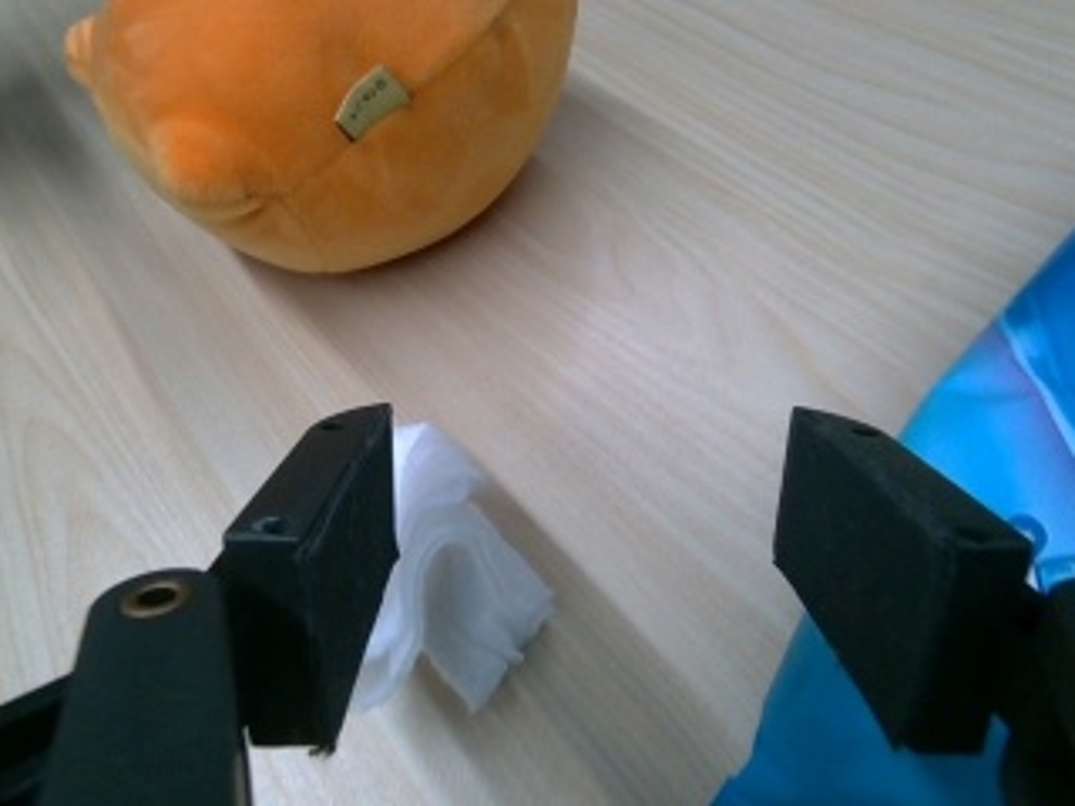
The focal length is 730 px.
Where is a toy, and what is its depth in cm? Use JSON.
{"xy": [327, 122], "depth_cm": 17.7}
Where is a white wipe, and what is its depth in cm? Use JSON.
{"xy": [465, 612], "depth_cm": 16.4}
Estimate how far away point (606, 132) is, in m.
0.270
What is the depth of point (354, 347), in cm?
22.5
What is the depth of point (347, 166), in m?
0.186
